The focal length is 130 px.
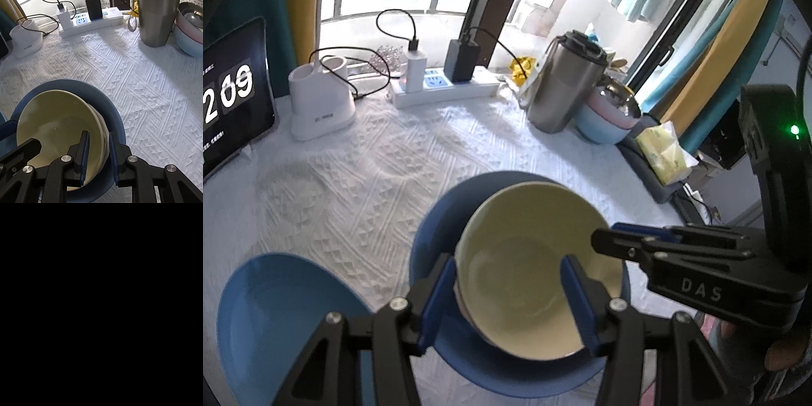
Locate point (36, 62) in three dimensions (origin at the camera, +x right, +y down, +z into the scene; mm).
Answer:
(-171, -103, 297)

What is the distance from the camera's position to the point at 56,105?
0.15 meters

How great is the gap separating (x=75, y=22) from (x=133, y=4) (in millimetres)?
171

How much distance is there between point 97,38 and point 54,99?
0.23 meters

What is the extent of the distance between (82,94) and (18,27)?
0.34m

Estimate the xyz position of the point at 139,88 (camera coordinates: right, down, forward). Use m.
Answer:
(0.074, -0.025, 0.237)

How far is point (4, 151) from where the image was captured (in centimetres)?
21.4

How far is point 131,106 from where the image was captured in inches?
8.91

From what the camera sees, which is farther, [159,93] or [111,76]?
[111,76]

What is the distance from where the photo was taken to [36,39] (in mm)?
320

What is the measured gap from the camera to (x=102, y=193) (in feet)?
0.36

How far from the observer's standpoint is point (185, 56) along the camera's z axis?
0.817 feet

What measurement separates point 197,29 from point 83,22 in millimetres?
284

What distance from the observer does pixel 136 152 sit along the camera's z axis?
0.640 ft

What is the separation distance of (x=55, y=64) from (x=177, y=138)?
0.30 metres

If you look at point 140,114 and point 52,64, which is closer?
point 140,114

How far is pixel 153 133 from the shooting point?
0.20 m

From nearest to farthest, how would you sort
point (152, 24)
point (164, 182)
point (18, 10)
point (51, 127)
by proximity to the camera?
point (164, 182) → point (51, 127) → point (152, 24) → point (18, 10)

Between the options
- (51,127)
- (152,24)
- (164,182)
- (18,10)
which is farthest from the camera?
(18,10)

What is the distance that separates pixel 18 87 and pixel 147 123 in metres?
0.31

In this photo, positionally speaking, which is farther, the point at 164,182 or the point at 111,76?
the point at 111,76

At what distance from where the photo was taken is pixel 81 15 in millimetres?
317

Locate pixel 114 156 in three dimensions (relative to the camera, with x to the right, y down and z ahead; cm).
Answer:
(0.9, 3.8, 8.1)
